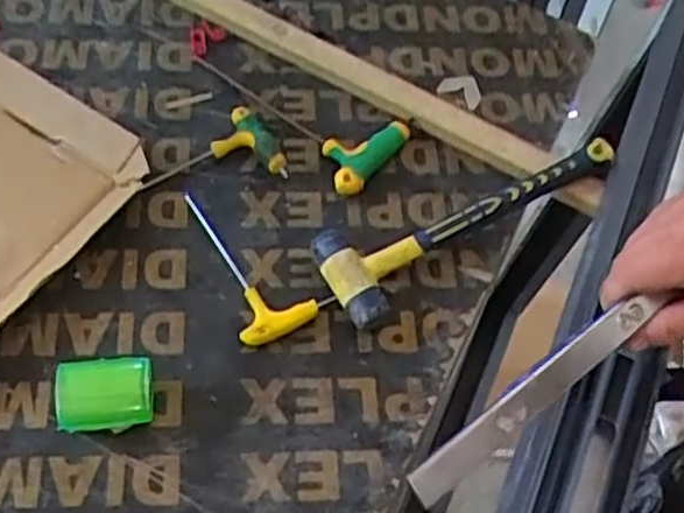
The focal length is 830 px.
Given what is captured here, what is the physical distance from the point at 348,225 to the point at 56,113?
25.0 centimetres

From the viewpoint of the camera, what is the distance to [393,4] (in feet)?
2.582

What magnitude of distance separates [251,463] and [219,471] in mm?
22

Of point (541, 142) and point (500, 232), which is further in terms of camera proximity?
point (541, 142)

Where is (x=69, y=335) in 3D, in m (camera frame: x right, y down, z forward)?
(-0.198, 0.057, 0.597)

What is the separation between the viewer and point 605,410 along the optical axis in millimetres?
536

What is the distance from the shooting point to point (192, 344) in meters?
0.597

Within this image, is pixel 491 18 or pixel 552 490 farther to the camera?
pixel 491 18

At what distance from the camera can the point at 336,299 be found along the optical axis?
2.024 ft

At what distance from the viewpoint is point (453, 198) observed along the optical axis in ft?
2.207

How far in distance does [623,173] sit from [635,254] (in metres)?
0.158

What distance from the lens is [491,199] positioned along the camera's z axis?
2.143 ft

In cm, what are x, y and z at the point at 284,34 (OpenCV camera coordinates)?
(-5.2, -20.1, 75.1)

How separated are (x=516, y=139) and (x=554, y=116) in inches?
2.24

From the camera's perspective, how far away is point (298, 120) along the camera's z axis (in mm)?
704

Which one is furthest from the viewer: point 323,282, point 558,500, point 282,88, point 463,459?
point 282,88

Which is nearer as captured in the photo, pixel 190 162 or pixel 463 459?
pixel 463 459

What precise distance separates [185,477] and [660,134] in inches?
17.41

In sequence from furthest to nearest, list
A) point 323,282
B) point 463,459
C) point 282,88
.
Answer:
1. point 282,88
2. point 323,282
3. point 463,459

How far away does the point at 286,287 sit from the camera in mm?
632

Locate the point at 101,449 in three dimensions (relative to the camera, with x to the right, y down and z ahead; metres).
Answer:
(-0.162, 0.130, 0.554)

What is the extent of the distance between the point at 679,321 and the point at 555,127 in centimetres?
28.9

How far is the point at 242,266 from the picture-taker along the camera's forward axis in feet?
2.092
